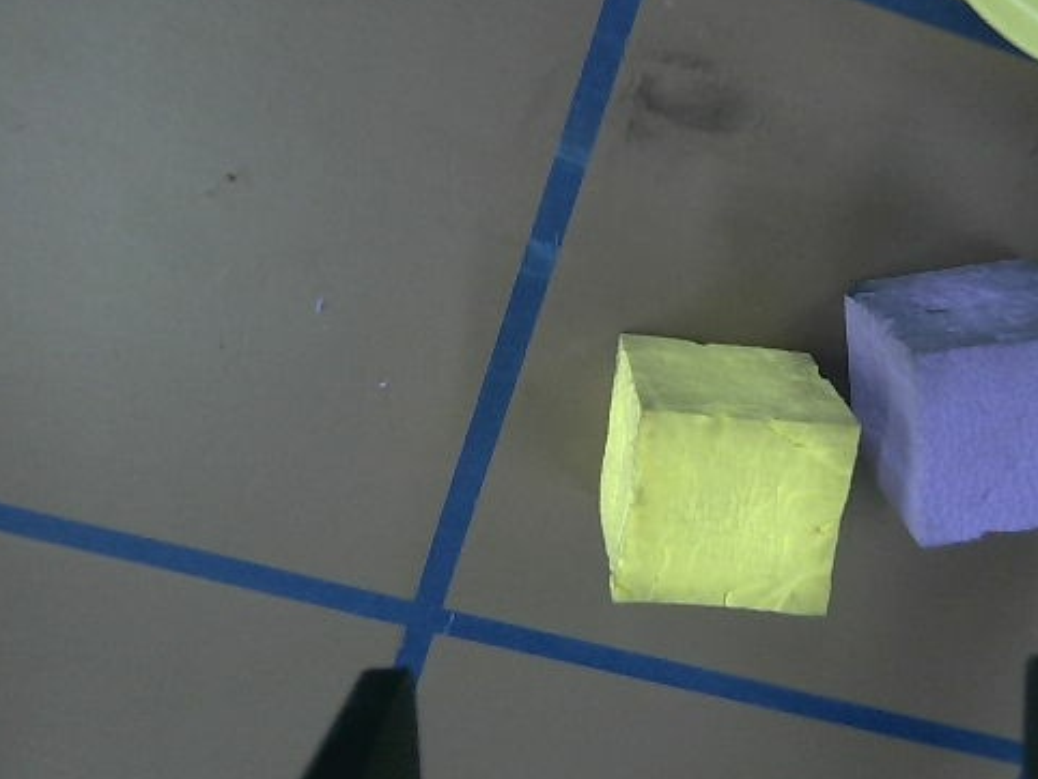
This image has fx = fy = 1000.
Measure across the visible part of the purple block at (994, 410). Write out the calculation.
True size ≈ 8.1 cm
Edge pixels: (973, 267), (1012, 529)
Size in the image = √((1012 - 973)² + (529 - 267)²) = 265 px
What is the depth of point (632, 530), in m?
0.27
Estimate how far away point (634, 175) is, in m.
0.30
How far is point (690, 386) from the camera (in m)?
0.28
